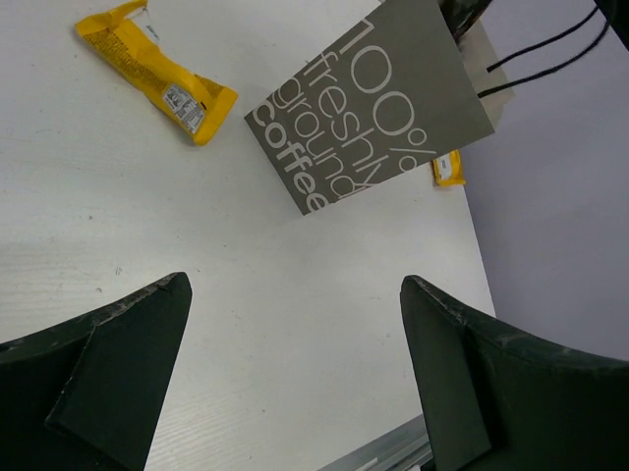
Along the approach direction, how far must the gripper still advance to reach the yellow packet at [157, 74] in cm? Roughly is fine.
About 23cm along the axis.

In which lateral direction, left or right, does the yellow packet at [157, 74] sit relative to the gripper?
Going by the photo, left.

